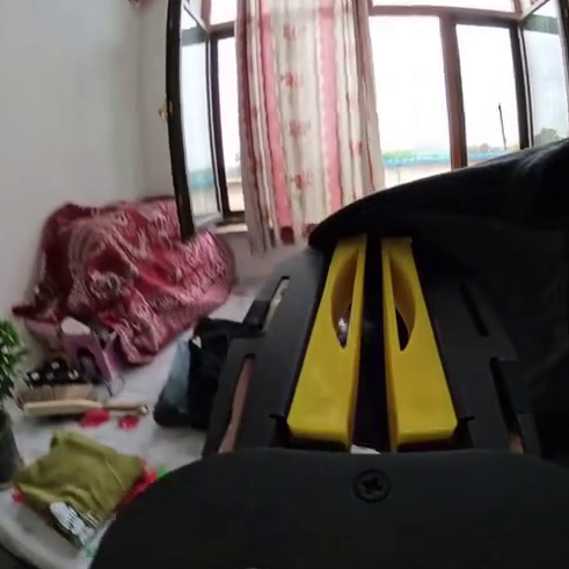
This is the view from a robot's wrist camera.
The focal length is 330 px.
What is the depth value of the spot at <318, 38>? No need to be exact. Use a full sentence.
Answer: In this image, the depth of the spot at <318, 38> is roughly 1.9 m.
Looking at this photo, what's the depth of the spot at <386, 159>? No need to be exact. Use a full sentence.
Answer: Relative to the camera, the spot at <386, 159> sits at a depth of 2.3 m.
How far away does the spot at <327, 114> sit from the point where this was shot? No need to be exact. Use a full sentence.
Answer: From the viewpoint of this photo, the spot at <327, 114> is 2.1 m away.
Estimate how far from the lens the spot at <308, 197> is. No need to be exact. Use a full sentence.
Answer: Looking through the camera, the spot at <308, 197> is about 2.3 m away.
